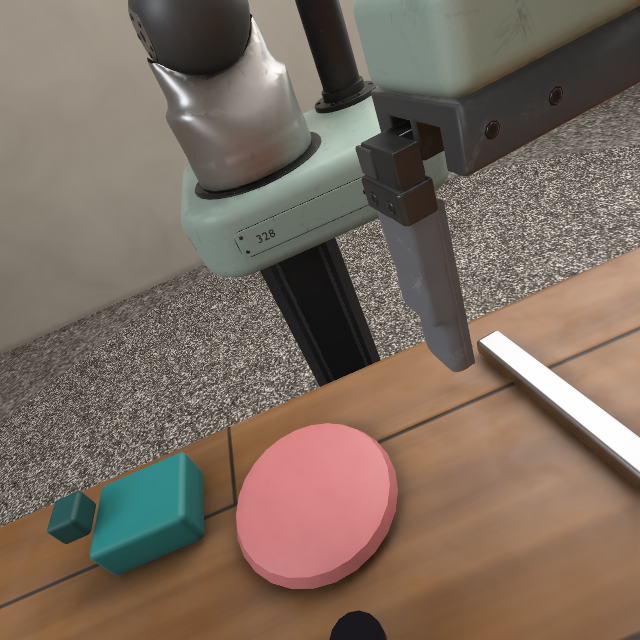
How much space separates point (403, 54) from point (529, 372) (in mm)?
204

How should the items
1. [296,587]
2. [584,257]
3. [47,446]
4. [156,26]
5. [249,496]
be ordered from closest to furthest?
[296,587] → [249,496] → [156,26] → [584,257] → [47,446]

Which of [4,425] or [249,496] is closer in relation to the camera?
[249,496]

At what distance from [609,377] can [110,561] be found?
0.304m

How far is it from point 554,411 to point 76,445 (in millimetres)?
1897

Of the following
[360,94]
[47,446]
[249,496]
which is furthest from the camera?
[47,446]

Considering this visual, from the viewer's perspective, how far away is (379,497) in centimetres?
23.9

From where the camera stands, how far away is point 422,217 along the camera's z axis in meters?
0.138

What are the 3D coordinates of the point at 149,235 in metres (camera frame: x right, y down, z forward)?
(-0.911, -0.451, 2.424)

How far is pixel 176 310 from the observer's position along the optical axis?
228.9 cm

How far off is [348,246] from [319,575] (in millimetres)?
2025

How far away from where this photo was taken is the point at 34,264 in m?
2.370

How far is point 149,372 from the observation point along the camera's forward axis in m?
1.957

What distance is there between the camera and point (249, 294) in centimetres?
216.3

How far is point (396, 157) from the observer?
5.01 inches

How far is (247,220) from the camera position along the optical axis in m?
0.484

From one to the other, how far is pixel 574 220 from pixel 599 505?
71.51 inches

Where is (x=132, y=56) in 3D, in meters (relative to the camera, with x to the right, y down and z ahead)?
(-0.816, -1.147, 1.976)

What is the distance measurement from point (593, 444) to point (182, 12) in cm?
46.3

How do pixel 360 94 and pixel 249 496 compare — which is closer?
pixel 249 496

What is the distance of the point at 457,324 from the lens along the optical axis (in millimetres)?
169

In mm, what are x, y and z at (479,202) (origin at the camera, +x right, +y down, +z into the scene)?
(730, -538, 2079)

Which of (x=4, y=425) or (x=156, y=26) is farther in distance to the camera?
(x=4, y=425)
